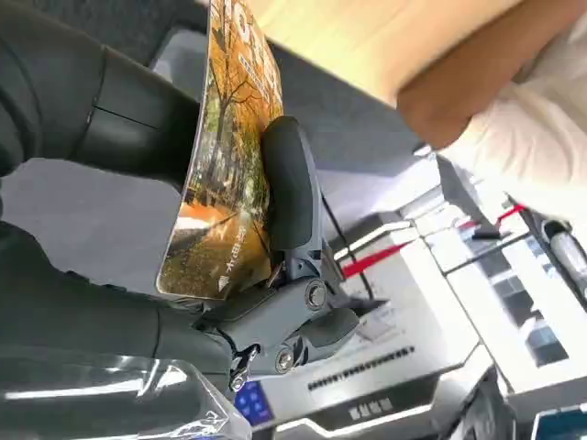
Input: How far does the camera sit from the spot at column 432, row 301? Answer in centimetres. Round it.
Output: I'd estimate 414 cm.
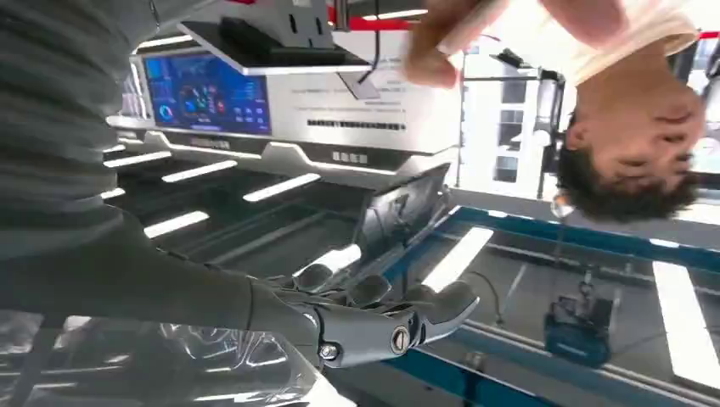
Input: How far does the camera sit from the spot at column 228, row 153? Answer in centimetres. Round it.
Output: I'd estimate 536 cm.
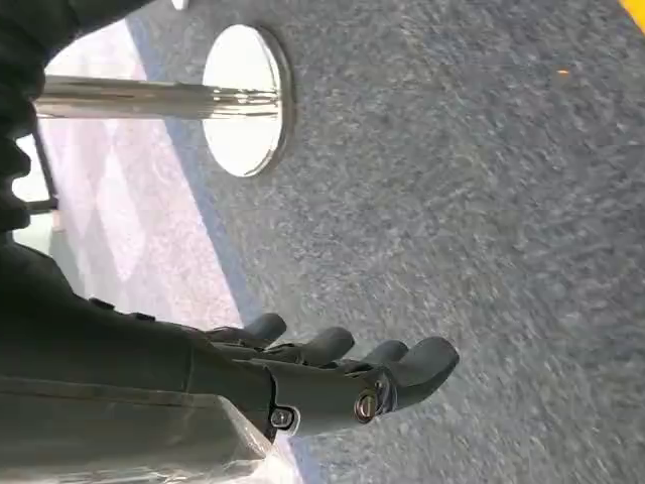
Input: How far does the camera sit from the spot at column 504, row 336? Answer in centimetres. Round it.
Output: I'd estimate 65 cm.
